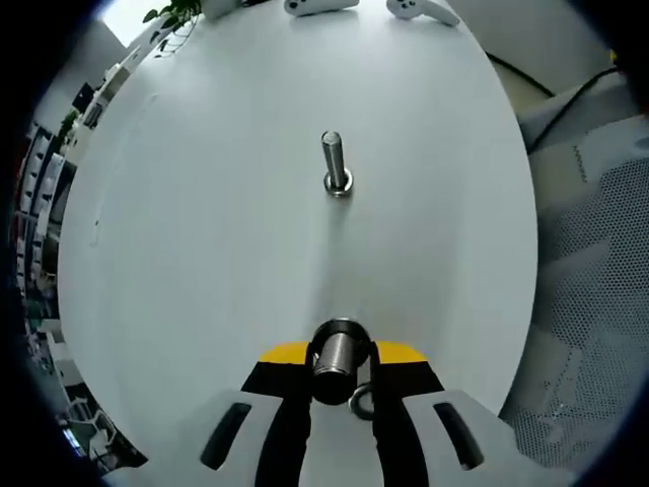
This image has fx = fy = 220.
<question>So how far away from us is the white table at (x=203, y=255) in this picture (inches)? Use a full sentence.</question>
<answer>In this image, the depth of the white table at (x=203, y=255) is roughly 6.1 in.</answer>
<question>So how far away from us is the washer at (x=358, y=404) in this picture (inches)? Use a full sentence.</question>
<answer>In this image, the depth of the washer at (x=358, y=404) is roughly 5.1 in.</answer>
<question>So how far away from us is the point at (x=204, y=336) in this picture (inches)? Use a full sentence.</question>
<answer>In this image, the depth of the point at (x=204, y=336) is roughly 5.8 in.</answer>
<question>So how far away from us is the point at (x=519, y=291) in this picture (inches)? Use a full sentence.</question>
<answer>In this image, the depth of the point at (x=519, y=291) is roughly 5.2 in.</answer>
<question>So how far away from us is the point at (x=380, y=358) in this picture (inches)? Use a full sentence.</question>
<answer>In this image, the depth of the point at (x=380, y=358) is roughly 3.3 in.</answer>
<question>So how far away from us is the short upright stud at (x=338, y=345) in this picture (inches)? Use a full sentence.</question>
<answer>In this image, the depth of the short upright stud at (x=338, y=345) is roughly 4.2 in.</answer>
